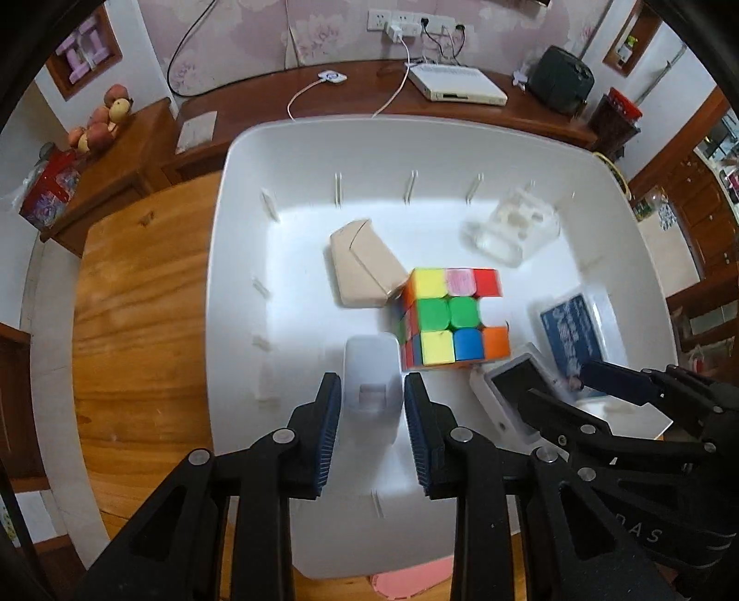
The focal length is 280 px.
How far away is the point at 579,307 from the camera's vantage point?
162 mm

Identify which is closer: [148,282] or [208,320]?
[208,320]

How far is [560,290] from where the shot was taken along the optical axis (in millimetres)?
221

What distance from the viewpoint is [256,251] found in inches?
6.97

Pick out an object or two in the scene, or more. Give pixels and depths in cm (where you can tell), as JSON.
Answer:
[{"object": "wooden table", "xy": [139, 324], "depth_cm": 18.2}, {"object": "colourful puzzle cube", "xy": [455, 319], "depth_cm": 14.6}, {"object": "small white box", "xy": [372, 356], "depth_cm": 12.9}, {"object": "beige wedge-shaped block", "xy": [360, 268], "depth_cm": 18.4}, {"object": "white bin", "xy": [370, 123], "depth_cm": 15.0}, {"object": "blue-labelled clear case", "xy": [573, 328]}]

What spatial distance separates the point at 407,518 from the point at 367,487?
35mm

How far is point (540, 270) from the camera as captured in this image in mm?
225

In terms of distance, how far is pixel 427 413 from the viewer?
9.3cm

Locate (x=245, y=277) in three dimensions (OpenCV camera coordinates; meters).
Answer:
(-0.073, -0.019, 0.153)

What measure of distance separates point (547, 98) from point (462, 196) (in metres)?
1.167

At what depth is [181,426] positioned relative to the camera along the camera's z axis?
0.165 metres

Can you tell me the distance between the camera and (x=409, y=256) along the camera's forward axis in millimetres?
216

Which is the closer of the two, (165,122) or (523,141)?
(523,141)

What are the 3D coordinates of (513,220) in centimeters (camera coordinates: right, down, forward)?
(11.8, -7.4, 20.7)

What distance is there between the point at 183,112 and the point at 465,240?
106.2 cm

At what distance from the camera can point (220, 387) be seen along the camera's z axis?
0.105 meters

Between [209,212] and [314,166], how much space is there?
0.112 meters

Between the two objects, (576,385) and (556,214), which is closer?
(576,385)
